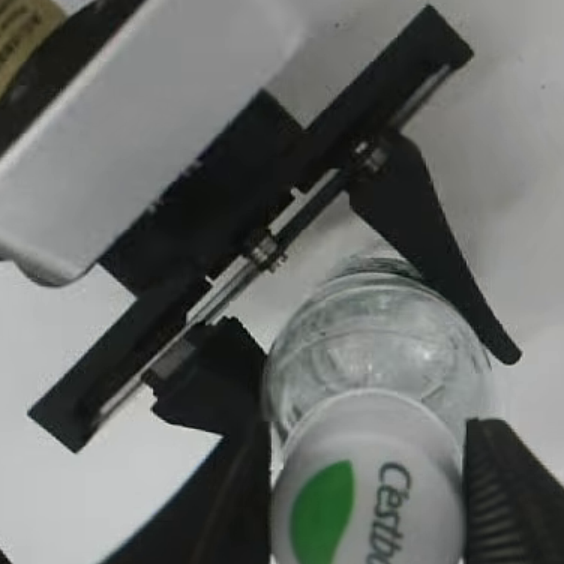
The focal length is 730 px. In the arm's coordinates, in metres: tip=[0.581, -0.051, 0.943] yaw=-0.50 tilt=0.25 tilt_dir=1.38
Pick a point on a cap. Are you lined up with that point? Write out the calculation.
Cap: at (365, 527)
Going straight down, the gripper lands at: (370, 476)
Gap right in the image ≈ 0.000 m
Gap up in the image ≈ -0.006 m
Image right, in the arm's axes = (cos(yaw), sin(yaw)) = (cos(-0.50), sin(-0.50)) = (0.878, -0.479)
Image up, in the arm's axes = (-sin(yaw), cos(yaw)) = (0.479, 0.878)
Move = gap right × image right + gap up × image up = 0.000 × (0.878, -0.479) + (-0.006) × (0.479, 0.878) = (-0.003, -0.005) m
Target = tip + move = (0.581, -0.051) + (-0.003, -0.005) = (0.578, -0.056) m
Length of the move = √((-0.003)² + (-0.005)²) = 0.006 m
Lined up (within 0.02 m)? 0.006 < 0.02, so yes
